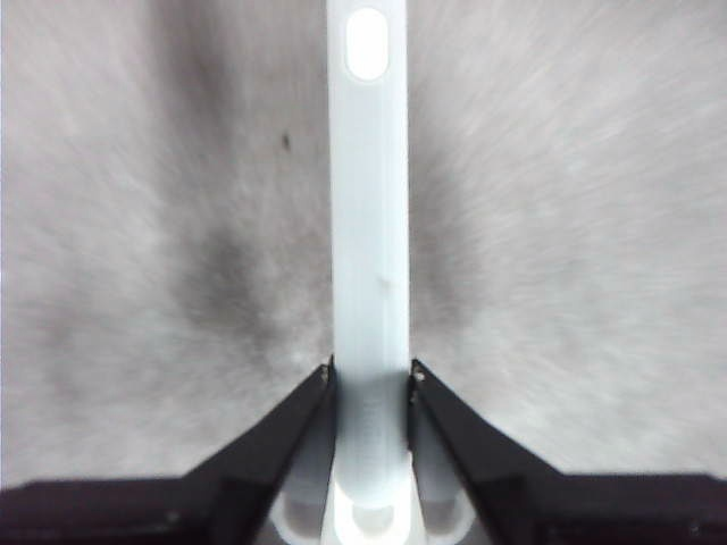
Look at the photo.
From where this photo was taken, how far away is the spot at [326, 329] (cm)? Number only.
17.2

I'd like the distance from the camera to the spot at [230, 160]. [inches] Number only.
6.8

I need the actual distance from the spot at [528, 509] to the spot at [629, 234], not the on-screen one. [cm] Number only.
15.1

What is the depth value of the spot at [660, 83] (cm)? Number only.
18.8

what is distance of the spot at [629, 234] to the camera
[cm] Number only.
18.4

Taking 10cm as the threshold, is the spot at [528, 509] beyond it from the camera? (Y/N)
N

